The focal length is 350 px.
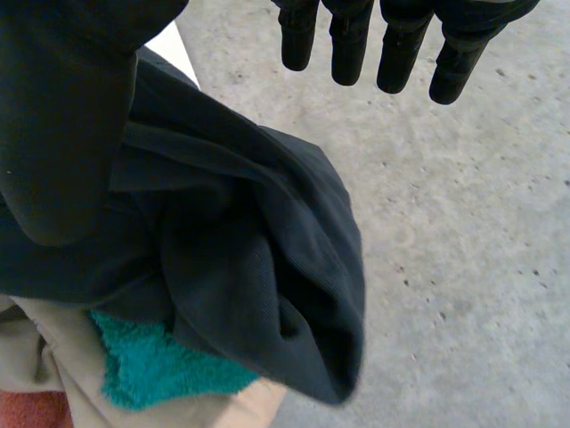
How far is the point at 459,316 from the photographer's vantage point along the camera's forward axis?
53.6 cm

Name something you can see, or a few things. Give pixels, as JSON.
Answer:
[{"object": "teal cloth", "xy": [156, 369]}, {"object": "tan cloth", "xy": [57, 369]}]

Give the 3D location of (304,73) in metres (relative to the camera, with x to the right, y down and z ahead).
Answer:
(0.037, -0.230, 0.587)

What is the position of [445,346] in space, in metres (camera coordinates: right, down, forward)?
(0.256, 0.211, 0.544)

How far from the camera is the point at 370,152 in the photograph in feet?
1.846

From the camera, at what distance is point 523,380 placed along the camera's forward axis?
1.687 feet

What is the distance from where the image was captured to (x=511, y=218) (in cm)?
50.8

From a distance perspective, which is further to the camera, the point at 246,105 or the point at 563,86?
the point at 246,105

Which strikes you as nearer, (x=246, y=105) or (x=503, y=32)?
(x=503, y=32)

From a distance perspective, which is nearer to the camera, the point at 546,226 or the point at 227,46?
the point at 546,226

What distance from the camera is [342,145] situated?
0.575m

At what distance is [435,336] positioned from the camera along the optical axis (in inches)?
21.57

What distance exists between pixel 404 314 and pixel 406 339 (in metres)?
0.041

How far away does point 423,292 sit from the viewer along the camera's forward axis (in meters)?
0.550

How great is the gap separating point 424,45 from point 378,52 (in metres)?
0.068

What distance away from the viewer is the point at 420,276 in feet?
1.803

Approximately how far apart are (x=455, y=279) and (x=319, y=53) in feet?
1.381

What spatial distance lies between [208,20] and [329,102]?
0.903 ft
